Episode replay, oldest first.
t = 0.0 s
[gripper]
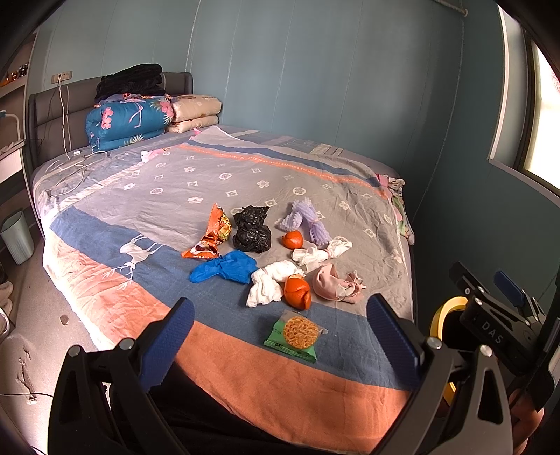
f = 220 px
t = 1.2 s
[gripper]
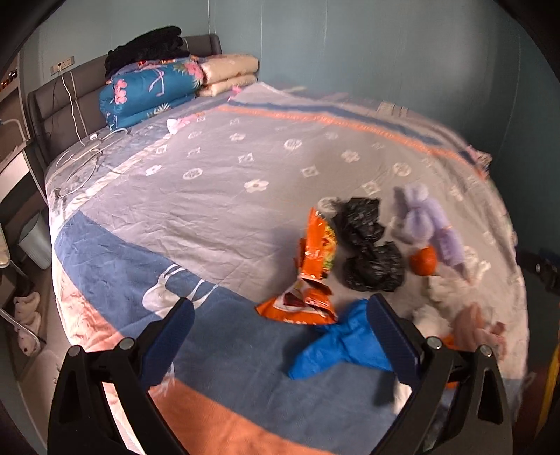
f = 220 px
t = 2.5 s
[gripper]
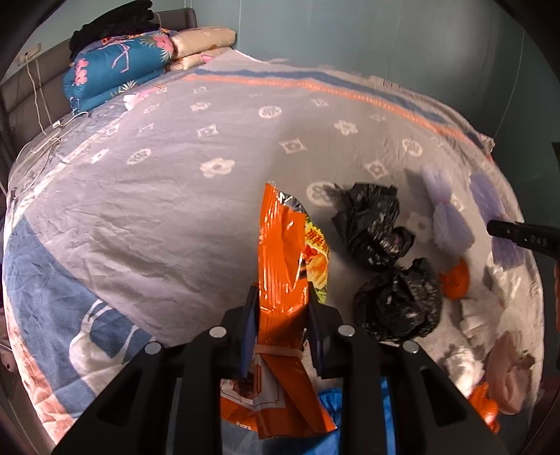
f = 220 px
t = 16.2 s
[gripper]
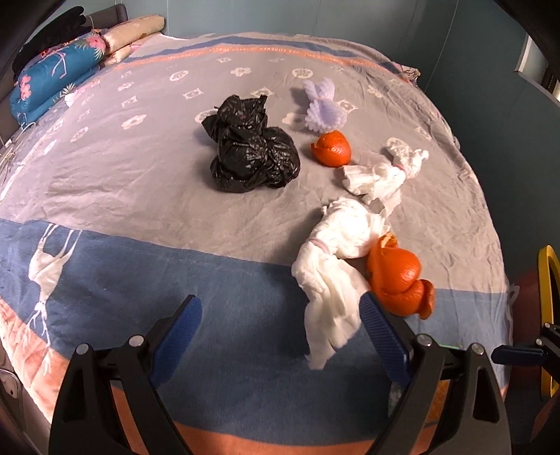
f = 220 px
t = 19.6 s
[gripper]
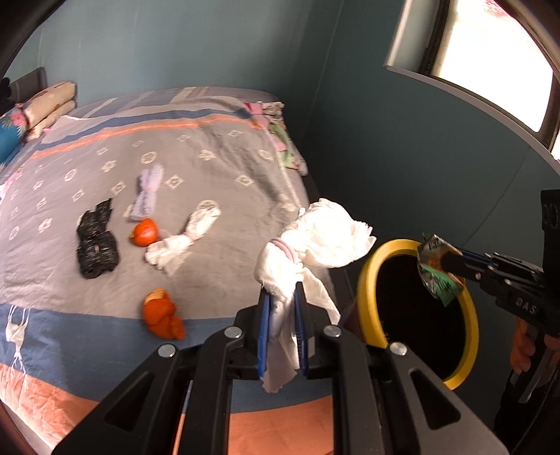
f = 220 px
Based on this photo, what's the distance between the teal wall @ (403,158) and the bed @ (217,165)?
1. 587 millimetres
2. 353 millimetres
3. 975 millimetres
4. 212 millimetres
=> 1. 587 millimetres
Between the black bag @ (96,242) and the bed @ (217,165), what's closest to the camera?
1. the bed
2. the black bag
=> 2. the black bag
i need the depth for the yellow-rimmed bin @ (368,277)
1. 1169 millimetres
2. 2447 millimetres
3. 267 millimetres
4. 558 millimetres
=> 3. 267 millimetres
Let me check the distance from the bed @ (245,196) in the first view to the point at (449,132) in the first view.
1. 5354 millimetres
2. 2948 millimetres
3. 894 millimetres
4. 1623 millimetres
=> 4. 1623 millimetres
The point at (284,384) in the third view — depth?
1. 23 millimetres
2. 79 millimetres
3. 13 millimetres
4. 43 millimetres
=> 2. 79 millimetres
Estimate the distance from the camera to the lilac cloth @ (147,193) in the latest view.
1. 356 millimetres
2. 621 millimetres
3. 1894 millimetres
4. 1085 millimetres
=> 1. 356 millimetres
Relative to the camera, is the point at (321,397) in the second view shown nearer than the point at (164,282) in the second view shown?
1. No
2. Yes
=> 2. Yes
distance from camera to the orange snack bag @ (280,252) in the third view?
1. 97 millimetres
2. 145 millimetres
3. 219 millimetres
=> 1. 97 millimetres
